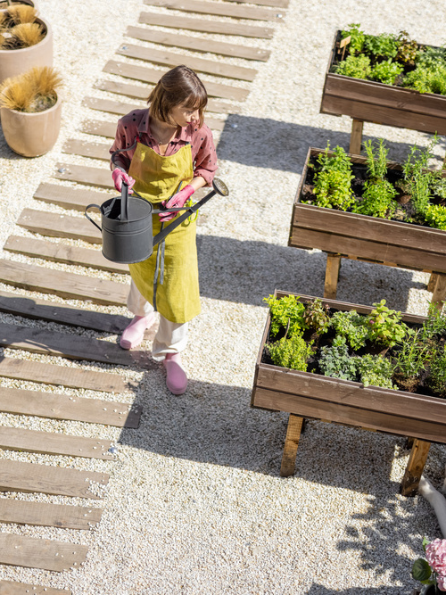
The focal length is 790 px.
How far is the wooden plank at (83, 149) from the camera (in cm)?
631.6
